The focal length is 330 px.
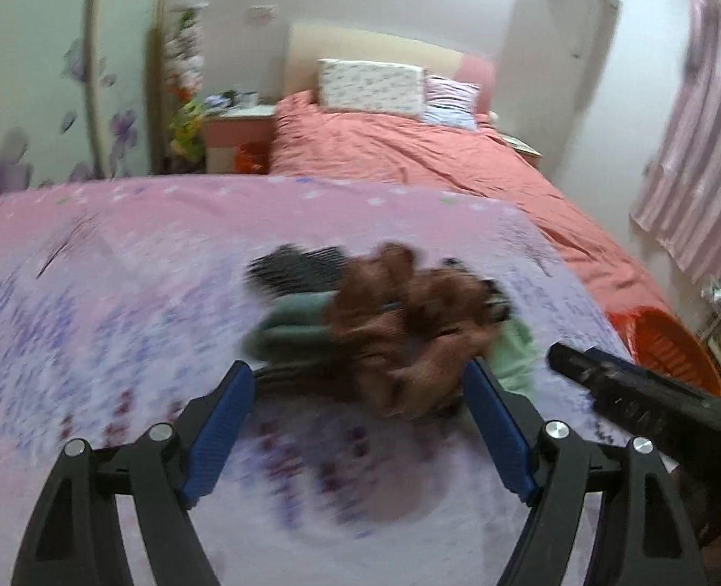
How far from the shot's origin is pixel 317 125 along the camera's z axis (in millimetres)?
1426

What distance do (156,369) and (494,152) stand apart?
1961 millimetres

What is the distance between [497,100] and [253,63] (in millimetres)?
1848

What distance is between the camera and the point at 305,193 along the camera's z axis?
15.68 inches

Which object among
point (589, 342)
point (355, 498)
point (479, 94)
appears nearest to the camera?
point (355, 498)

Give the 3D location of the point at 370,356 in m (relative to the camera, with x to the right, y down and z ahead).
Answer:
(0.005, 0.033, 0.167)

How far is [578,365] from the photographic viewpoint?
14.8 centimetres

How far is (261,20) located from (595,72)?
284.0 centimetres

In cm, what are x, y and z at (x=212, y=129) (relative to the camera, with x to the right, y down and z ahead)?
(-87.1, -94.9, 161.9)

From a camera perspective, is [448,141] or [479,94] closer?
[448,141]

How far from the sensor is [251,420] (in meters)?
0.183

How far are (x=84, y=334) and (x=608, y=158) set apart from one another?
326.5cm

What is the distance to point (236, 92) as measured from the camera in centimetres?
168.6

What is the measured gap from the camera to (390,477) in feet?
0.561

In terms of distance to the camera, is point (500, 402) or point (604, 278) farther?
point (604, 278)

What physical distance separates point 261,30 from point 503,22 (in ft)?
5.718

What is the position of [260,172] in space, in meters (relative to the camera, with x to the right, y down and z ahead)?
(-0.519, -0.620, 1.571)

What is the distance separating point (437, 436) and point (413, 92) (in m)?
2.113

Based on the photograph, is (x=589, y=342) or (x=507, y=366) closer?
(x=507, y=366)

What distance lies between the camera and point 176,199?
34.9 centimetres

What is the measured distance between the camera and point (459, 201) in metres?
0.463

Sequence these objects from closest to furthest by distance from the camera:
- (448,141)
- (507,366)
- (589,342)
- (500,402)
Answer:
(500,402)
(507,366)
(589,342)
(448,141)

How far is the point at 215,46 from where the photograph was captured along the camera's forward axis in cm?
149.5
